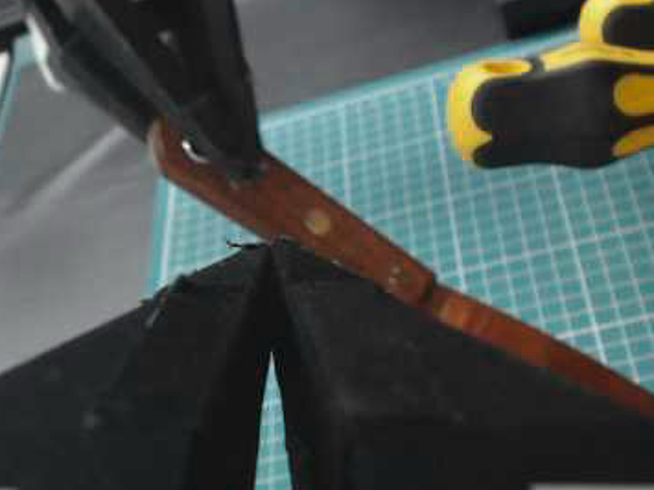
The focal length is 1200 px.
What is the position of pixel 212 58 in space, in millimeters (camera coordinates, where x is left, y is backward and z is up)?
(29, -306, 48)

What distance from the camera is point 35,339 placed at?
54.5 centimetres

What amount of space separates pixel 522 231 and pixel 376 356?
0.440 m

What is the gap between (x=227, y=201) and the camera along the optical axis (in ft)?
1.010

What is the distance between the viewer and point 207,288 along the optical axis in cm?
8.9

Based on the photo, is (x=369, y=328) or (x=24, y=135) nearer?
(x=369, y=328)

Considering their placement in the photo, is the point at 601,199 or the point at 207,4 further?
the point at 601,199

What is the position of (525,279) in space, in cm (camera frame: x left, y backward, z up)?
(-7.9, -48.4, -1.4)

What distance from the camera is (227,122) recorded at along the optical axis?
30.4 centimetres

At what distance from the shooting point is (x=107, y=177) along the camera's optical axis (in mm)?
622

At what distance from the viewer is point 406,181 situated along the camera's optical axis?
21.49 inches

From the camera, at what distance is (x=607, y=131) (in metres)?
0.315

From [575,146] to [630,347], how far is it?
15.1cm

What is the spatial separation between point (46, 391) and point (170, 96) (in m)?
0.245

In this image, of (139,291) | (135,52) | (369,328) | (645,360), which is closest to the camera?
(369,328)

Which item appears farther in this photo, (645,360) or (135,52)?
(645,360)

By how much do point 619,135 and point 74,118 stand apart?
42.4 cm

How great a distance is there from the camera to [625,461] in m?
0.057

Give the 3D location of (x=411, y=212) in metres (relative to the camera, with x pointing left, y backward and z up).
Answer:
(-0.037, -0.530, 0.014)

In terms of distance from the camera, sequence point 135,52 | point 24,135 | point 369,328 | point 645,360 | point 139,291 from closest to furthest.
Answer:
point 369,328 < point 135,52 < point 645,360 < point 139,291 < point 24,135

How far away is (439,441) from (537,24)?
0.552 meters

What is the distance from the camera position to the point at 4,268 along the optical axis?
0.593 metres

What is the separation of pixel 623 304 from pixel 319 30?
10.77 inches
